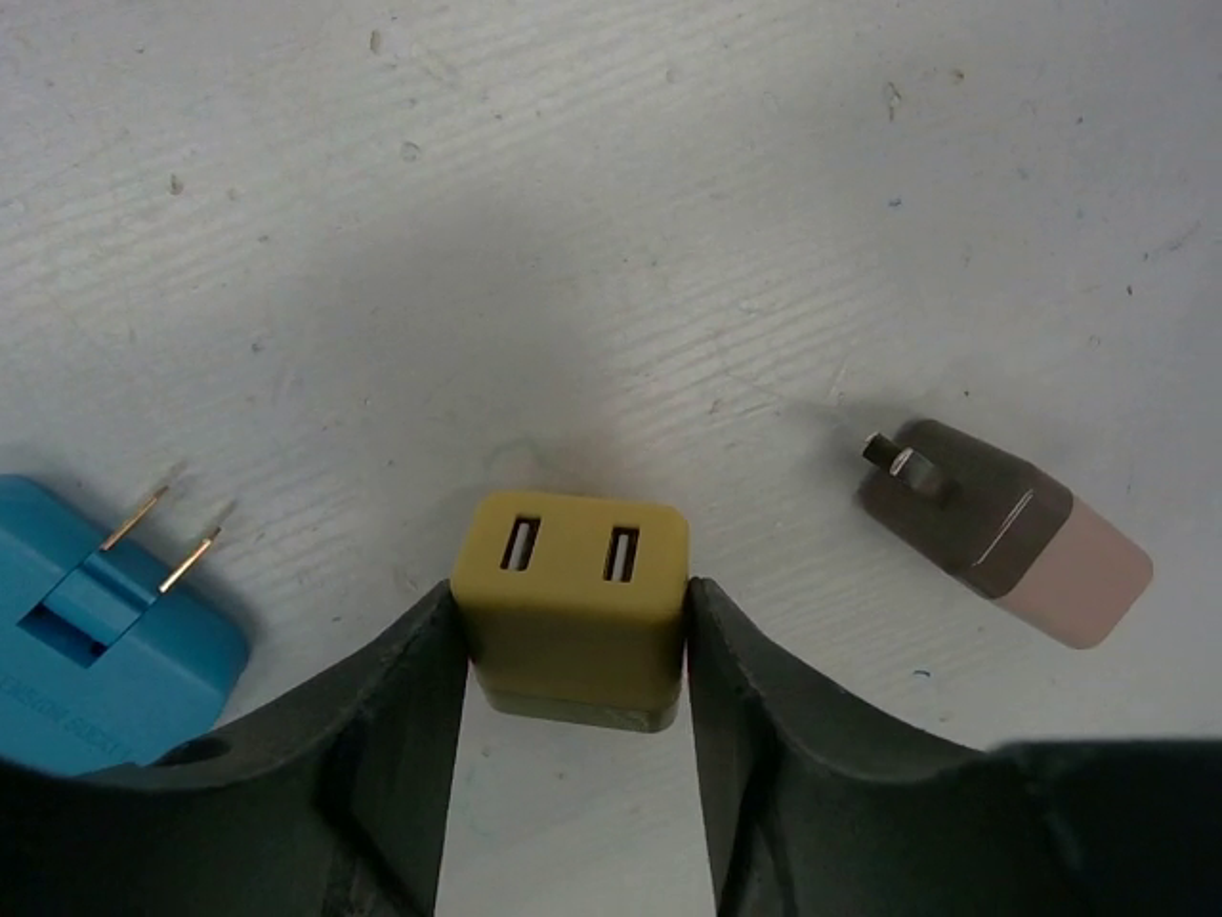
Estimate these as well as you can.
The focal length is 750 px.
Pushing it away from the image centre, which direction does the light blue plug go: left or right?
Answer:
Left.
To centre the light blue plug in the frame, would a left or right pan of the camera help?
Answer:
Left.
